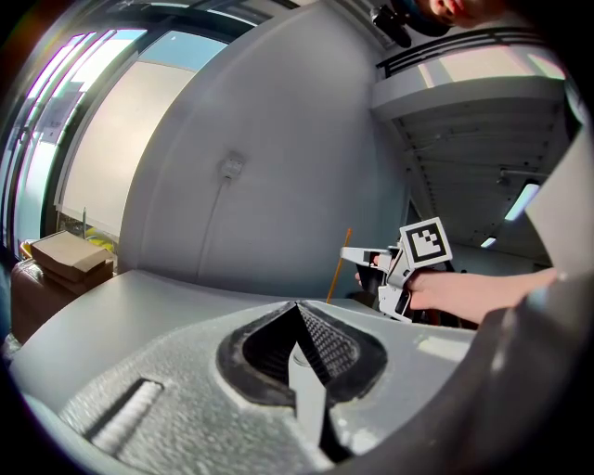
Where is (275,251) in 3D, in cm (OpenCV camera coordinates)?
(-10.8, 7.9, 69.9)

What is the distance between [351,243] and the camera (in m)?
1.008

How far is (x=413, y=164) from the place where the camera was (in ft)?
4.570

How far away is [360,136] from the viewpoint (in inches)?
35.89

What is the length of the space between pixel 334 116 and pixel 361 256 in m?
1.002

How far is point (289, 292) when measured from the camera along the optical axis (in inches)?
30.63

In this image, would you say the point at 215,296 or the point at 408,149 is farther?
the point at 408,149

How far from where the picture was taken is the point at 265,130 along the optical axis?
57.0 cm

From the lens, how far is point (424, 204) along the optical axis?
2127 millimetres

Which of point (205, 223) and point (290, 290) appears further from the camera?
point (290, 290)

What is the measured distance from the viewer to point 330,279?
94.7 cm

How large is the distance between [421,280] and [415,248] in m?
0.053

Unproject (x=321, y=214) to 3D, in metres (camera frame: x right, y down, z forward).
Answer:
(0.149, -0.128, 0.818)

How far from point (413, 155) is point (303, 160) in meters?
1.737

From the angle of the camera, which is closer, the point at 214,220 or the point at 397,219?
the point at 214,220

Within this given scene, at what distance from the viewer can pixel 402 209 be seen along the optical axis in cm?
153.0

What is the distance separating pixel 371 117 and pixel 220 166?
1371mm
